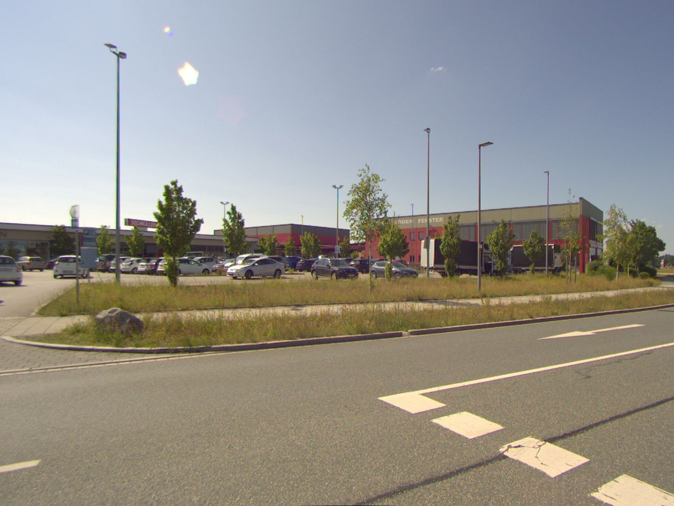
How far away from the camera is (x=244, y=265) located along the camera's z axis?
98.1 feet

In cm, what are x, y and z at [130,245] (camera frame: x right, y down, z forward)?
(-2349, -80, 4808)

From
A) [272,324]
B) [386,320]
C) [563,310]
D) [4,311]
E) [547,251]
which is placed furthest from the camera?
[547,251]

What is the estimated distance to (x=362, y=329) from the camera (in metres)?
9.23

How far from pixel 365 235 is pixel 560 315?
837cm

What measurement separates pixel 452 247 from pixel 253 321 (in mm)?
22486

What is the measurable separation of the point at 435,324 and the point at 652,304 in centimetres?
1294

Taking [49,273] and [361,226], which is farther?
[49,273]

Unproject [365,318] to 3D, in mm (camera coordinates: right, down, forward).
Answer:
(678, 1466, 9578)

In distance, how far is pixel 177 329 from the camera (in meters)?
8.43

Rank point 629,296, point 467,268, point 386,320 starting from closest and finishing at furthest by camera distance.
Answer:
1. point 386,320
2. point 629,296
3. point 467,268

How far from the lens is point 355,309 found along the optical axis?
11.8 metres

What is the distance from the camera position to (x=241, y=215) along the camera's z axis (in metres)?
36.5

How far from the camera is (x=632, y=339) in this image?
8245 mm

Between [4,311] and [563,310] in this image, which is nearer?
[4,311]

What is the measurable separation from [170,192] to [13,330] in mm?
12360

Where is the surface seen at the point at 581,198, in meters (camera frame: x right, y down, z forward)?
(39.28, -8.38, 65.45)

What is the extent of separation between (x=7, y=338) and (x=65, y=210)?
530 cm

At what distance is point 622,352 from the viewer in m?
6.94

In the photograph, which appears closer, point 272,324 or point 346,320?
point 272,324

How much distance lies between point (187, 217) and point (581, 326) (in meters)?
16.6

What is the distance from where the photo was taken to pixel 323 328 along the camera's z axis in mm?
8845

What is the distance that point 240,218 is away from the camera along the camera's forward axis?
36.5 m
